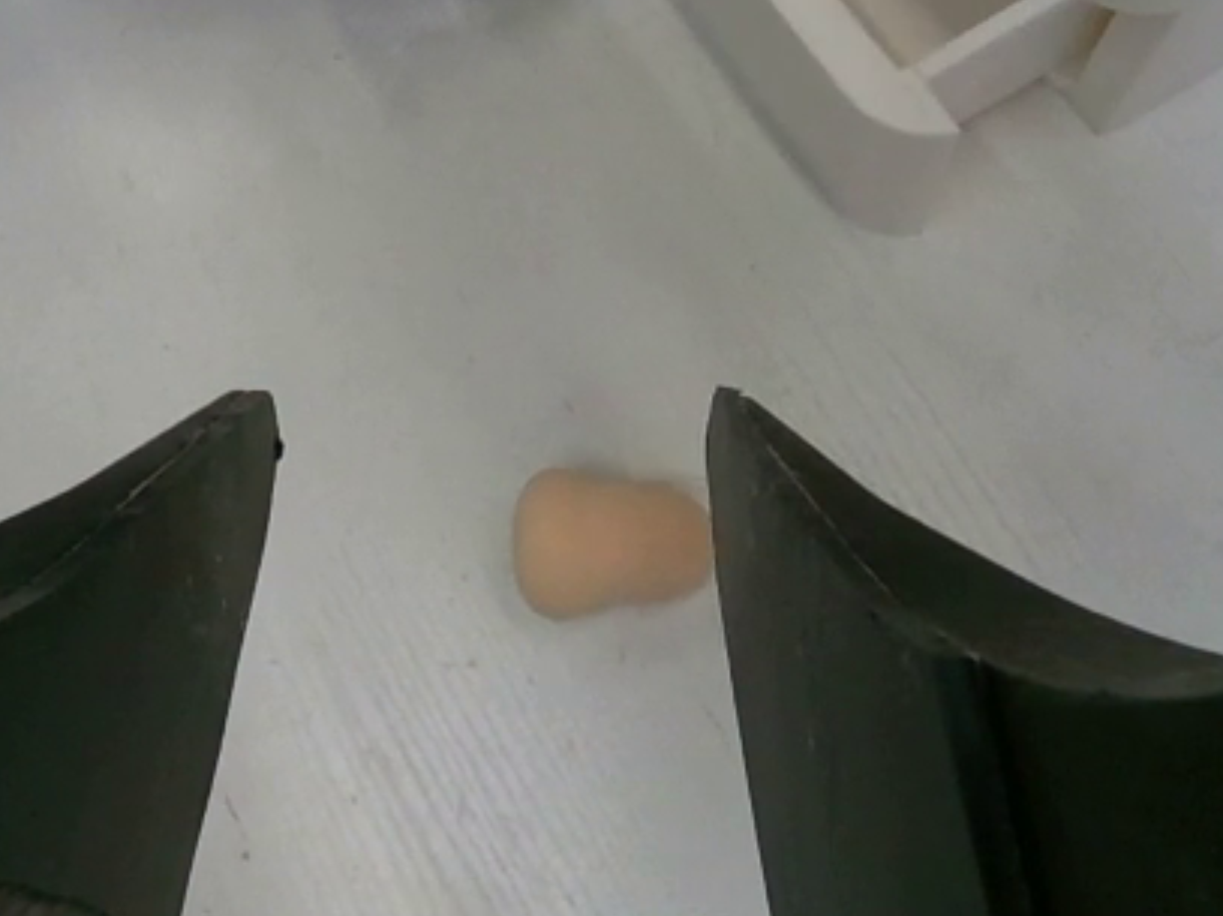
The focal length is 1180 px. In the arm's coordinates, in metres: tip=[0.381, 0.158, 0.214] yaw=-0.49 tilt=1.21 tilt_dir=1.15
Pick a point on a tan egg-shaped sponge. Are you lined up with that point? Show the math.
Tan egg-shaped sponge: at (602, 545)
Where the gripper would land if lowered vertically: (617, 554)
Offset right in the image ≈ -0.004 m
Offset up in the image ≈ 0.003 m
Image right, in the arm's axes = (cos(yaw), sin(yaw)) = (cos(-0.49), sin(-0.49)) = (0.882, -0.471)
Image up, in the arm's axes = (-sin(yaw), cos(yaw)) = (0.471, 0.882)
Move = offset right × image right + offset up × image up = -0.004 × (0.882, -0.471) + 0.003 × (0.471, 0.882) = (-0.002, 0.005) m
New position = tip + move = (0.381, 0.158) + (-0.002, 0.005) = (0.379, 0.163) m
Distance to move = √((-0.002)² + 0.005²) = 0.005 m
Lined up (within 0.02 m)? 0.005 < 0.02, so yes
